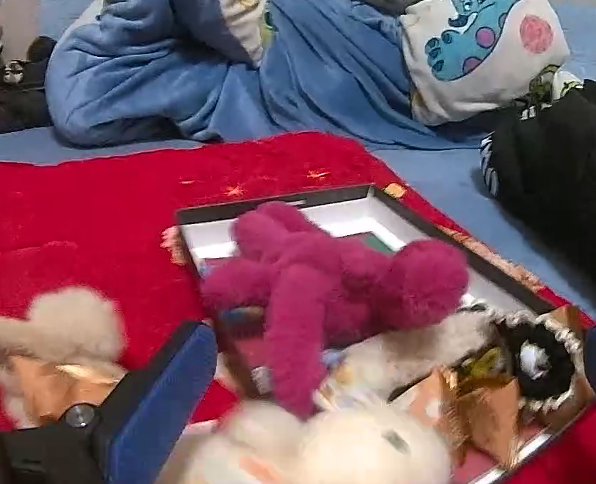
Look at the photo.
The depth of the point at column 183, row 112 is 70.8cm.
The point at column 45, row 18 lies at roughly 92.8cm from the camera.
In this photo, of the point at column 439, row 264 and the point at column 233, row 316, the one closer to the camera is the point at column 439, row 264.
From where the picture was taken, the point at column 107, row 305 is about 22.6cm away.
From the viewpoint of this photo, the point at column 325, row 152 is 63.6cm away.
